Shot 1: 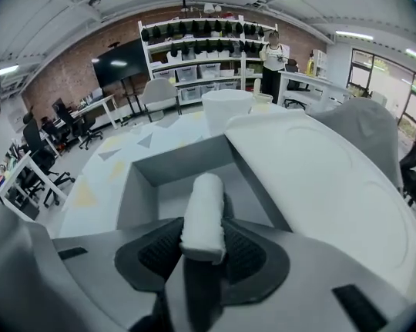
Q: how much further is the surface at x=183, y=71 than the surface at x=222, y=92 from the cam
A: 1.69 m.
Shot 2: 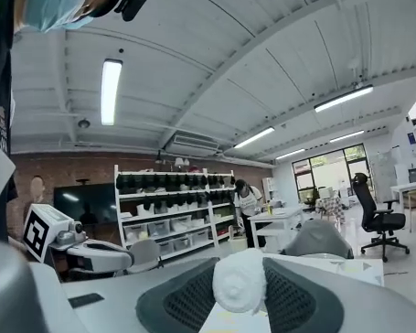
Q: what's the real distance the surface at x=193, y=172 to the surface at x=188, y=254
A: 1.99 m.
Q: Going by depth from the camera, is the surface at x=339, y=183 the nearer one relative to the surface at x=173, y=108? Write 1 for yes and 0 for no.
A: 0
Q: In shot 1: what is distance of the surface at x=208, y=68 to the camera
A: 1.99 m.
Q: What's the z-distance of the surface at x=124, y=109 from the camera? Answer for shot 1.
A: 2.42 m.
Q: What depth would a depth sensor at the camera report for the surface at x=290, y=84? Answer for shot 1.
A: 2.05 m.
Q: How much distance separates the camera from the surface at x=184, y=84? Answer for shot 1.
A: 2.23 m.
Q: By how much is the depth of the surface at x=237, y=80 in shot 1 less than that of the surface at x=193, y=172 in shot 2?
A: 1.11 m.
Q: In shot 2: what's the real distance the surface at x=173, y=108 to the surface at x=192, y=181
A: 1.68 m.
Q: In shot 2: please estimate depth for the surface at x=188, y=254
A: 2.84 m.
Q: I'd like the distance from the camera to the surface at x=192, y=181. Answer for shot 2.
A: 3.42 m.
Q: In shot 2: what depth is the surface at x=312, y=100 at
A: 2.45 m.
